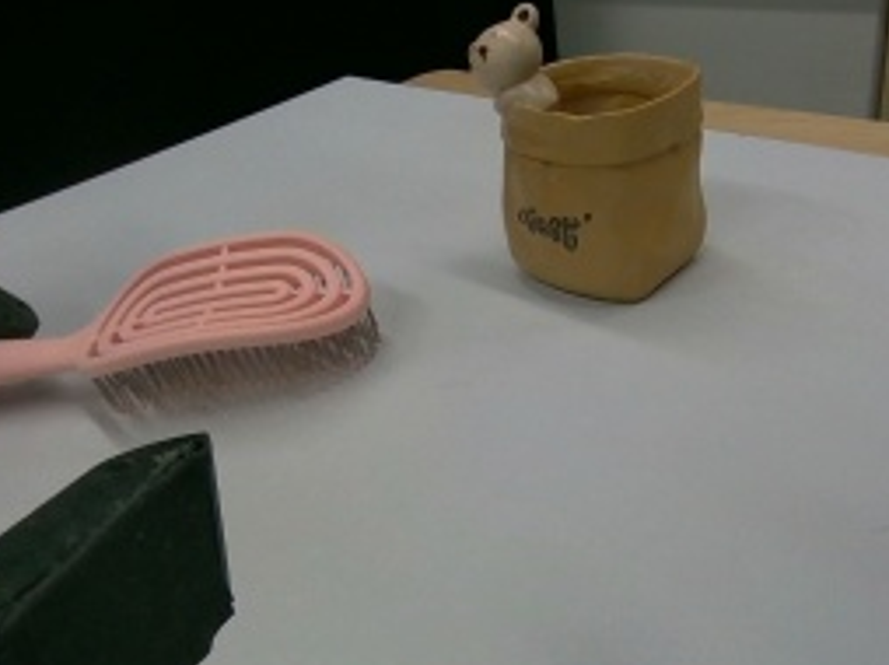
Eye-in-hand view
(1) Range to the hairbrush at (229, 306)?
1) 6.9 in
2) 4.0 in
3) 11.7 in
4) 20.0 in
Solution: 3)
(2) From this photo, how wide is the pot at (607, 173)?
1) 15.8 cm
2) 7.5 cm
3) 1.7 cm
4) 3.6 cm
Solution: 2)
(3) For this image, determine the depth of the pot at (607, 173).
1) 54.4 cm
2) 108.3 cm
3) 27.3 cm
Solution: 3)
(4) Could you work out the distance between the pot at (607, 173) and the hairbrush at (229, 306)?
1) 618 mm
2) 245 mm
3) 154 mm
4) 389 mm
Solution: 3)
